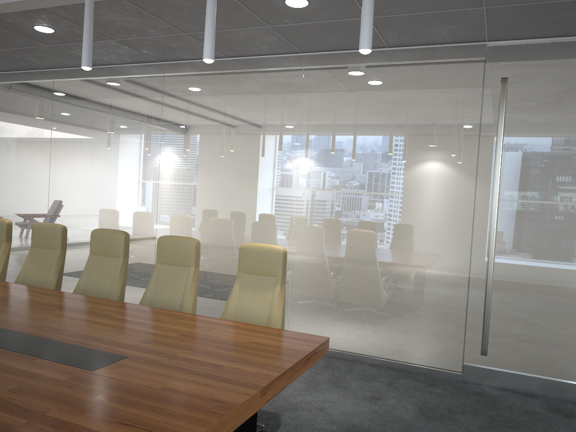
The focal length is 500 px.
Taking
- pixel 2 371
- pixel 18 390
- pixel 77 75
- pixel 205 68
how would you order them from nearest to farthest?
pixel 18 390 < pixel 2 371 < pixel 205 68 < pixel 77 75

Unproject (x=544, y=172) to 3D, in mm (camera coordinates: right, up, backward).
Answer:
(2527, 430, -4919)

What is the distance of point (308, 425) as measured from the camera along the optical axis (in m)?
3.99

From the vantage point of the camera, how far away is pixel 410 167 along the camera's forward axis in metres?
5.39

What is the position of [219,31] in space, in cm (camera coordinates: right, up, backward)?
(-72, 193, -523)

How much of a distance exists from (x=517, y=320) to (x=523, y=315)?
0.25 ft

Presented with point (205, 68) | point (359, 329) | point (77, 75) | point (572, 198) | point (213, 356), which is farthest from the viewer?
point (77, 75)

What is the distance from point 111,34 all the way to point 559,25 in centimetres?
454

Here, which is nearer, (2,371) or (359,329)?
(2,371)

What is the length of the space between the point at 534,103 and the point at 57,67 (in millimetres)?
6321

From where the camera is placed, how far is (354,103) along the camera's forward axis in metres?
5.63

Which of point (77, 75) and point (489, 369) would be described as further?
point (77, 75)

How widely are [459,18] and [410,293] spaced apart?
2.78m

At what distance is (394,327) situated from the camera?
5478 mm

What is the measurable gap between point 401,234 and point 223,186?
7.59 feet

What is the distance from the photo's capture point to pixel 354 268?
18.5ft

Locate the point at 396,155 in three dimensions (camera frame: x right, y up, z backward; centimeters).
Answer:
(118, 66, -545)

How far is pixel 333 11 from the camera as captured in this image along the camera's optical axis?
448 cm

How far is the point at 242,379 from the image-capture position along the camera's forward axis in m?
2.48

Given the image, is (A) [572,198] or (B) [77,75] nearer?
(A) [572,198]

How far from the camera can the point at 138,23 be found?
5113 mm

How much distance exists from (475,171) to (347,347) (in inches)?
93.8

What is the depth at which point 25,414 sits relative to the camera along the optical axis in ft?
6.47
